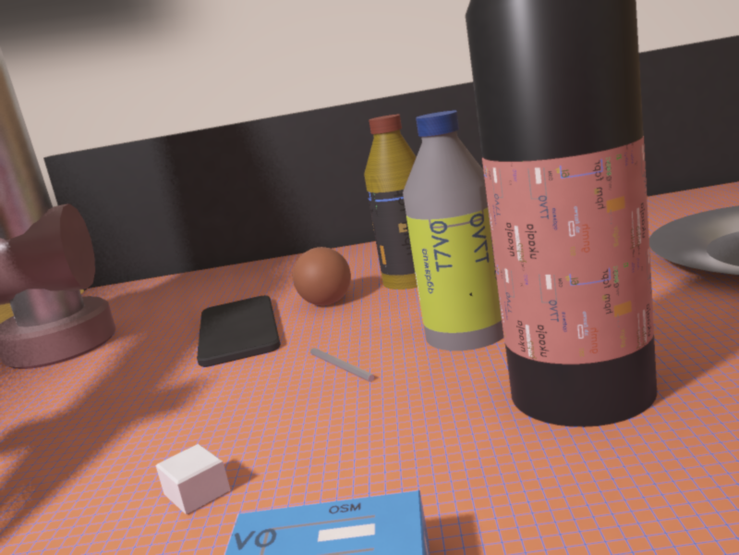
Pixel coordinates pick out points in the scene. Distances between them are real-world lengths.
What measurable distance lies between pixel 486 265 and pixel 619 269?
0.15 m

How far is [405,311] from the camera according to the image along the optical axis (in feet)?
2.07

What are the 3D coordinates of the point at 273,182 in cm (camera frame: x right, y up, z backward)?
(-12.2, 12.0, -88.7)

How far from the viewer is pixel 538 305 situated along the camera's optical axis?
0.39 meters

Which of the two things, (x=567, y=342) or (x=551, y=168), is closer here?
(x=551, y=168)

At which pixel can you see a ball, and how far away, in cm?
(321,276), 65.3 cm

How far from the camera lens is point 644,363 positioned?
0.40 m

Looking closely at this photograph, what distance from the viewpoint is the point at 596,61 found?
0.34 metres

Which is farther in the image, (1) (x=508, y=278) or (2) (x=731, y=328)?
(2) (x=731, y=328)

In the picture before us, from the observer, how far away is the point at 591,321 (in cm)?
37.9

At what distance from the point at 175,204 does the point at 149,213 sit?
0.122 feet

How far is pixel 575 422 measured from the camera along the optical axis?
1.313 ft

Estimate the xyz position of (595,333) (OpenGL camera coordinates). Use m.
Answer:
(0.123, -0.031, -0.381)

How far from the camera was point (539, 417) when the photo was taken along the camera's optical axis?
41.3cm

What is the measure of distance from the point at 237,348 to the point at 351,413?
0.17 metres

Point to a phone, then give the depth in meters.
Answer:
(236,331), 0.631 meters

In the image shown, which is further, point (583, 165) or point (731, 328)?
point (731, 328)

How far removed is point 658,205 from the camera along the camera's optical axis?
2.716ft

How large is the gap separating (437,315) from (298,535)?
253 mm
